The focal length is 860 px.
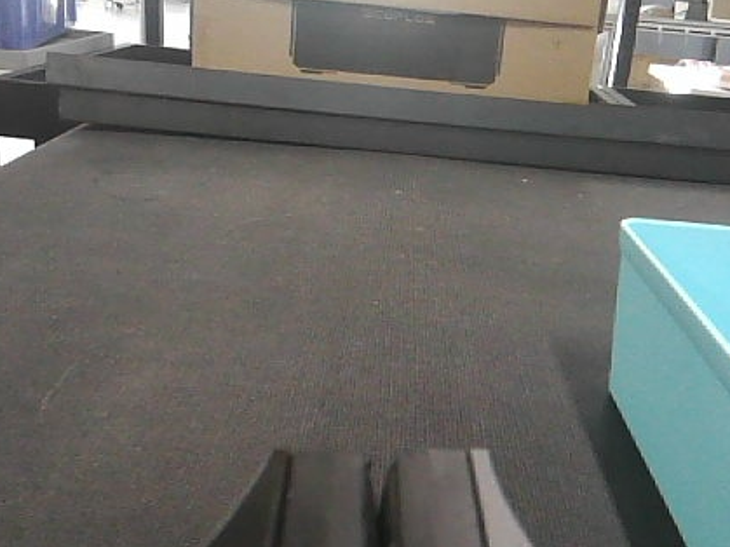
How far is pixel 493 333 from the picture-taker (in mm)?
560

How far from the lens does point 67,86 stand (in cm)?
98.3

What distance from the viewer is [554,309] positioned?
0.607 m

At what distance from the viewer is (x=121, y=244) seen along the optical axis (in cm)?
65.7

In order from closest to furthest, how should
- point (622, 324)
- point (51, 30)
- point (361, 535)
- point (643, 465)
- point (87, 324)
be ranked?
point (361, 535) < point (643, 465) < point (622, 324) < point (87, 324) < point (51, 30)

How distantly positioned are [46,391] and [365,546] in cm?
39.8

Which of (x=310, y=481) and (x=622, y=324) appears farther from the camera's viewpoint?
(x=622, y=324)

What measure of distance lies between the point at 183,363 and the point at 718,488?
0.286 metres

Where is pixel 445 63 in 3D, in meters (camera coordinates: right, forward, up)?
(0.091, 0.980, 0.239)

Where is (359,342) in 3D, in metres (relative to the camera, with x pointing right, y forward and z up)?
(-0.003, 0.533, -0.043)

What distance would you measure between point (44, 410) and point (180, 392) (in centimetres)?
6.7

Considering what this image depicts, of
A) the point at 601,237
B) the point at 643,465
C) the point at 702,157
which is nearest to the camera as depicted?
the point at 643,465

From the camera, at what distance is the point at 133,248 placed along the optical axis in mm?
655

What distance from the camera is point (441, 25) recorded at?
0.969m

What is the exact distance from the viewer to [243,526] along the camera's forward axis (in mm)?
91

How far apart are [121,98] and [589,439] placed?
72.5cm

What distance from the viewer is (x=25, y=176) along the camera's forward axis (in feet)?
2.664

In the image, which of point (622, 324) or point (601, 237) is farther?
point (601, 237)

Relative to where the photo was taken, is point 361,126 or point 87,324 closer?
point 87,324

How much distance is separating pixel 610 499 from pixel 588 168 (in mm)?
651

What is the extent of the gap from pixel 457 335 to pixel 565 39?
54.7 cm

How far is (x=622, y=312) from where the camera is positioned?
467 mm

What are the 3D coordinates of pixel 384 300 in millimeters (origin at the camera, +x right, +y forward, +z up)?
(13, 596, -19)
